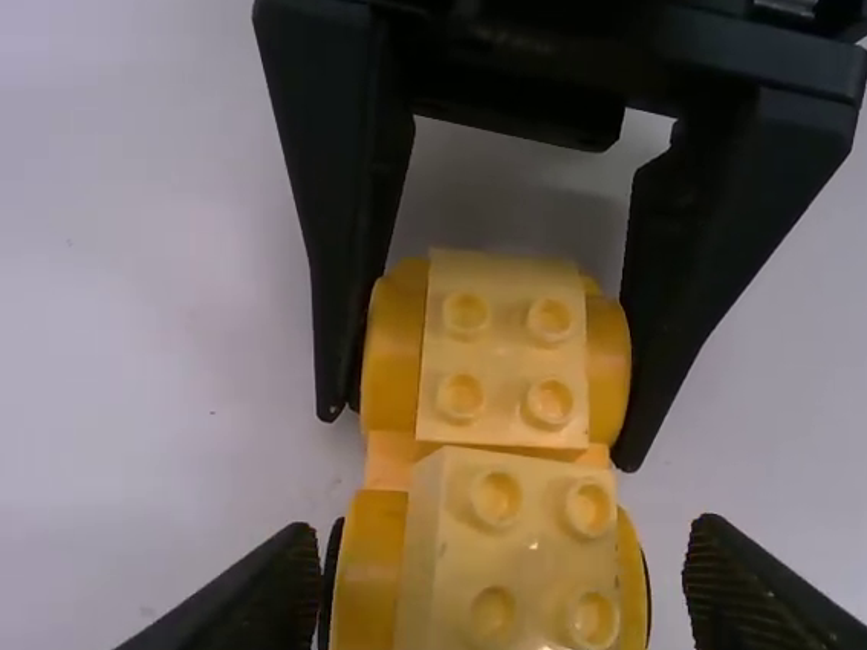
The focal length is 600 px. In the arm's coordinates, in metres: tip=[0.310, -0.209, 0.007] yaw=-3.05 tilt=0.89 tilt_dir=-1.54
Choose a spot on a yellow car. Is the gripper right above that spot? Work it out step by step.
Yellow car: pixel (539, 637)
Going straight down, the gripper lands at: (505, 552)
Error right in the picture ≈ 0.006 m
Error up in the picture ≈ -0.013 m
Picture right, in the arm's axes = (cos(yaw), sin(yaw)) = (cos(-3.05), sin(-3.05)) = (-0.996, -0.091)
Picture up, in the arm's axes = (-sin(yaw), cos(yaw)) = (0.091, -0.996)
Move = error right × picture right + error up × picture up = 0.006 × (-0.996, -0.091) + (-0.013) × (0.091, -0.996) = (-0.007, 0.012) m
Target = tip + move = (0.310, -0.209) + (-0.007, 0.012) = (0.303, -0.197) m
Distance to move = √((-0.007)² + 0.012²) = 0.014 m
Lined up (within 0.02 m)? 0.014 < 0.02, so yes
